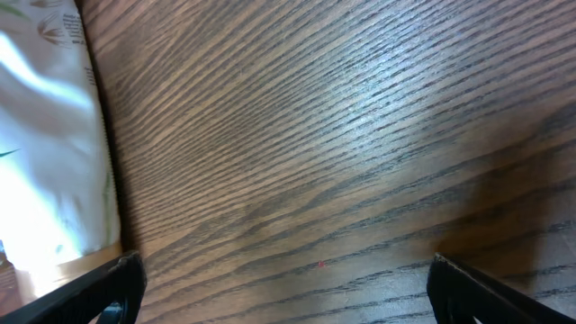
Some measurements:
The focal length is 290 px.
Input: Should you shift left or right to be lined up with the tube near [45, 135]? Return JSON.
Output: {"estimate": "left"}
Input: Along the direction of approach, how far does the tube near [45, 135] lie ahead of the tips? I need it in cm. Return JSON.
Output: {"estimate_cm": 6.8}
